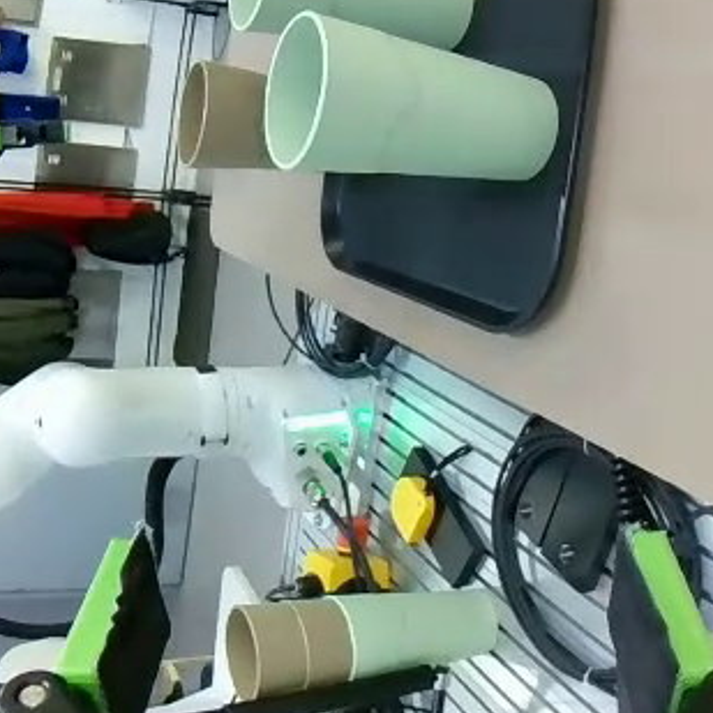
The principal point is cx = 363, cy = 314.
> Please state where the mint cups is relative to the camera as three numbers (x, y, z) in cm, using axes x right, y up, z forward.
2.4, 11.4, 43.2
